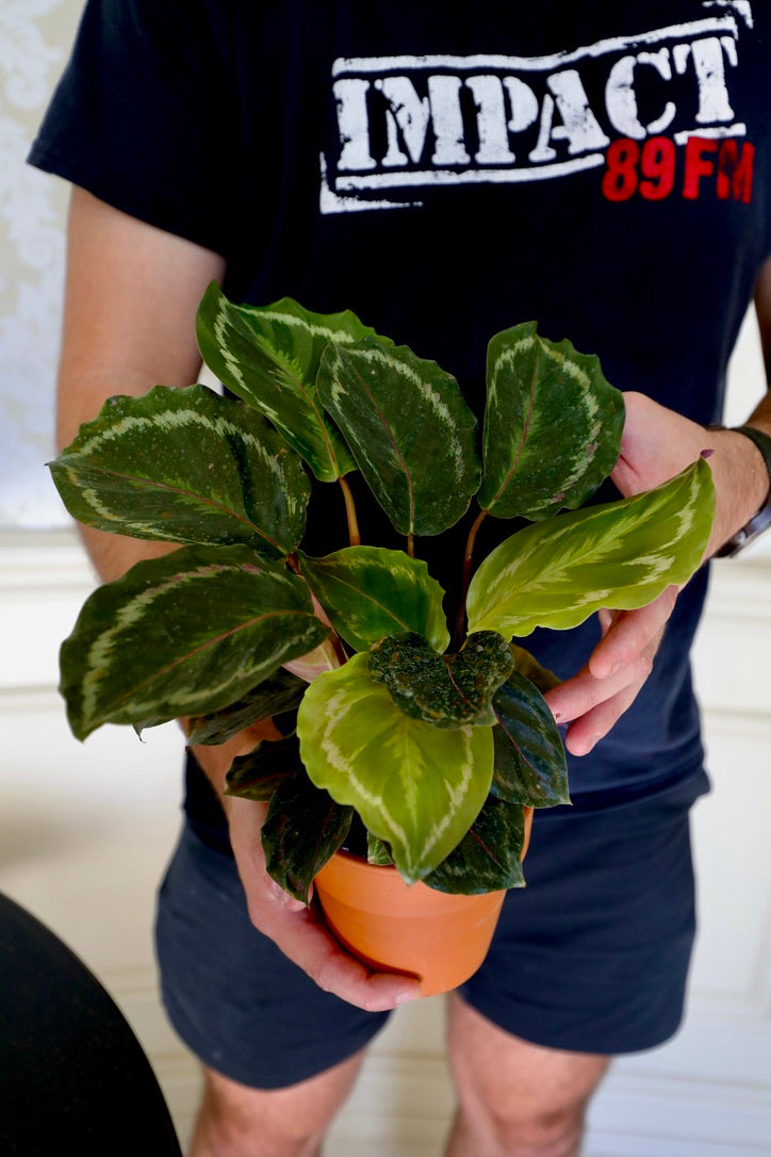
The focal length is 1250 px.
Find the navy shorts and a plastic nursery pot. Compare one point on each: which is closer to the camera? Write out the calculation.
Navy shorts: pixel (526, 977), depth ≈ 108.8 cm
Plastic nursery pot: pixel (408, 921), depth ≈ 68.8 cm
Compare the depths: 68.8 < 108.8
Closer: plastic nursery pot
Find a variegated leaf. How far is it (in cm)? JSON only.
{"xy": [183, 636], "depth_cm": 56.4}
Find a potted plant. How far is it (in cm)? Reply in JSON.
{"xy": [363, 603], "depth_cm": 64.6}
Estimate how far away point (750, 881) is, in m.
1.49
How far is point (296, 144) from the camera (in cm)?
87.5
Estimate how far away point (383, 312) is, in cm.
90.6
